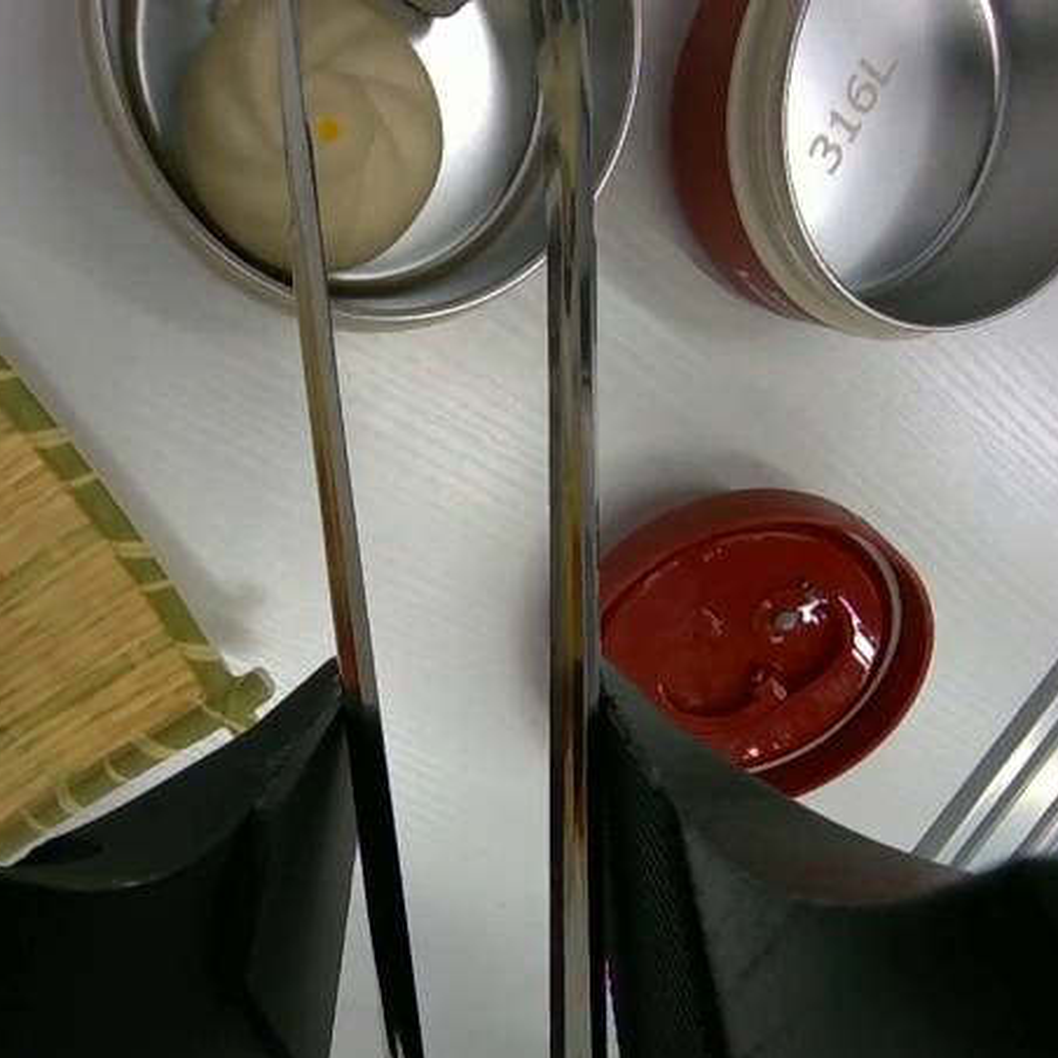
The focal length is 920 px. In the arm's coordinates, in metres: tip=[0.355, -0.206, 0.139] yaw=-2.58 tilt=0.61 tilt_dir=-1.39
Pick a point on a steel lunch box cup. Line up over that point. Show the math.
Steel lunch box cup: at (895, 165)
Going straight down, the gripper lands at: (364, 500)
Offset right in the picture: about 0.159 m
Offset up in the picture: about 0.093 m
Picture right, in the arm's axes = (cos(yaw), sin(yaw)) = (cos(-2.58), sin(-2.58)) = (-0.846, -0.533)
Picture up, in the arm's axes = (-sin(yaw), cos(yaw)) = (0.533, -0.846)
Move = offset right * picture right + offset up * picture up = 0.159 * (-0.846, -0.533) + 0.093 * (0.533, -0.846) = (-0.085, -0.163) m
Target = tip + move = (0.355, -0.206) + (-0.085, -0.163) = (0.270, -0.369) m
Length of the move = sqrt((-0.085)^2 + (-0.163)^2) = 0.184 m
Lined up already (within 0.02 m)? 0.184 >= 0.02, so no
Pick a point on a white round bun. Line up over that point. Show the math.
White round bun: at (368, 92)
Going straight down, the gripper lands at: (364, 500)
Offset right in the picture: about -0.002 m
Offset up in the picture: about 0.100 m
Picture right, in the arm's axes = (cos(yaw), sin(yaw)) = (cos(-2.58), sin(-2.58)) = (-0.846, -0.533)
Picture up, in the arm's axes = (-sin(yaw), cos(yaw)) = (0.533, -0.846)
Move = offset right * picture right + offset up * picture up = -0.002 * (-0.846, -0.533) + 0.100 * (0.533, -0.846) = (0.055, -0.084) m
Target = tip + move = (0.355, -0.206) + (0.055, -0.084) = (0.410, -0.290) m
Length of the move = sqrt(0.055^2 + (-0.084)^2) = 0.100 m
Lined up already (within 0.02 m)? 0.100 >= 0.02, so no
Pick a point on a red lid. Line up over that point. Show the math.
Red lid: at (764, 614)
Going straight down, the gripper lands at: (364, 500)
Offset right in the picture: about 0.123 m
Offset up in the picture: about -0.041 m
Picture right, in the arm's axes = (cos(yaw), sin(yaw)) = (cos(-2.58), sin(-2.58)) = (-0.846, -0.533)
Picture up, in the arm's axes = (-sin(yaw), cos(yaw)) = (0.533, -0.846)
Move = offset right * picture right + offset up * picture up = 0.123 * (-0.846, -0.533) + (-0.041) * (0.533, -0.846) = (-0.126, -0.031) m
Target = tip + move = (0.355, -0.206) + (-0.126, -0.031) = (0.229, -0.237) m
Length of the move = sqrt((-0.126)^2 + (-0.031)^2) = 0.130 m
Lined up already (within 0.02 m)? 0.130 >= 0.02, so no
